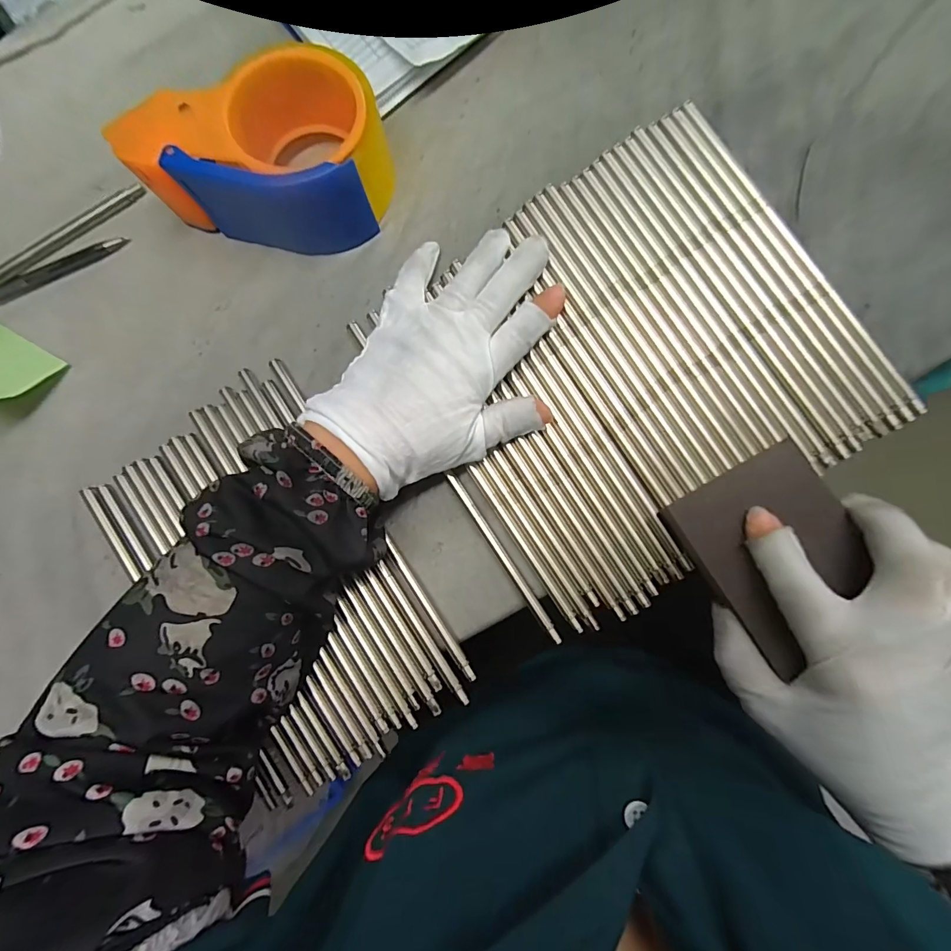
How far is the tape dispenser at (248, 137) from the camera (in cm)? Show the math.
Edges: (110, 146), (389, 147)
Physical size ≈ 16.6 cm
Size in pixels = √((389 - 110)² + (147 - 146)²) = 279 px
Focal length ≈ 440 px
Depth = focal length × physical size / size in pixels = 440 × 16.6 / 279 = 26.2 cm
